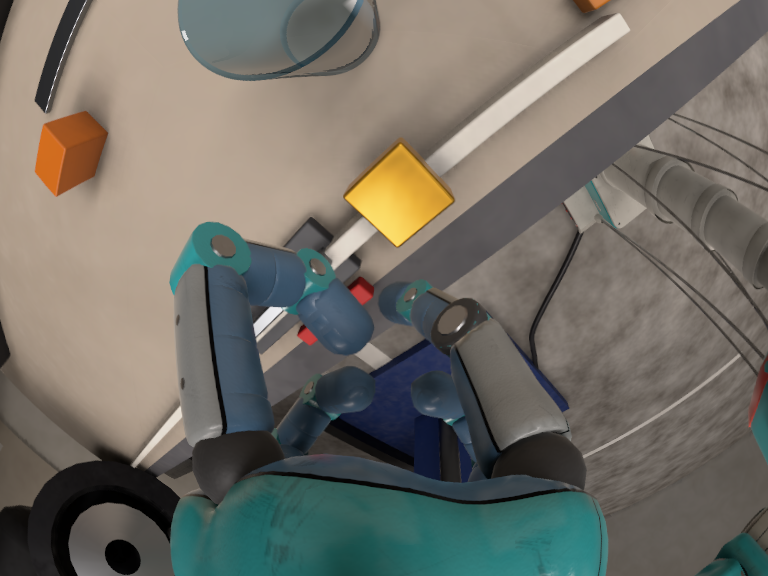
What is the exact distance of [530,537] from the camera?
27 millimetres

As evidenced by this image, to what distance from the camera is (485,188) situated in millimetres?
201

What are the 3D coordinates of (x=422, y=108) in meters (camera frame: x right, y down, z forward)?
(0.023, -0.108, 0.175)

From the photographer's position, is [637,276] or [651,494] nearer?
[637,276]

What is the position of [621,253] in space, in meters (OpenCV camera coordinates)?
(1.081, -0.157, 1.214)

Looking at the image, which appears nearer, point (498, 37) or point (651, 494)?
point (498, 37)

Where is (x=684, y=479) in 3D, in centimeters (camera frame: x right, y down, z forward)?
(516.5, 329.1, 320.8)

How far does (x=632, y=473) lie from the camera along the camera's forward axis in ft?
8.952

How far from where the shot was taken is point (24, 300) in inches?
12.37

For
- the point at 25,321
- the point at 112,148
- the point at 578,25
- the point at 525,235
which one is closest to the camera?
the point at 578,25

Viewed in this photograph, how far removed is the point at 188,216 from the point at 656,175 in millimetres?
873

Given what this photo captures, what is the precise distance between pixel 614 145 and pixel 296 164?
219 millimetres

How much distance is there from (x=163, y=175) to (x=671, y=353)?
2.541m

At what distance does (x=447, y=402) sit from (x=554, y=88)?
7.52 inches

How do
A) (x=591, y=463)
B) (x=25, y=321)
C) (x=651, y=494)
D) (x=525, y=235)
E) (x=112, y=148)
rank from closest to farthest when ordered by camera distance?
(x=112, y=148)
(x=25, y=321)
(x=525, y=235)
(x=591, y=463)
(x=651, y=494)

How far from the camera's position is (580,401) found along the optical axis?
71.86 inches

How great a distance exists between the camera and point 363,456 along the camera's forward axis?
2325 mm

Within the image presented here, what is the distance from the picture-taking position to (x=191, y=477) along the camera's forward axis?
2995mm

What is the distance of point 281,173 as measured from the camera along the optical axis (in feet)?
0.668

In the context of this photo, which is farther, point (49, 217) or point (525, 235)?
point (525, 235)

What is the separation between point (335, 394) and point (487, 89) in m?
0.183

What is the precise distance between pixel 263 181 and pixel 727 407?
180.10 inches

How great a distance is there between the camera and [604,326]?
4.774 ft
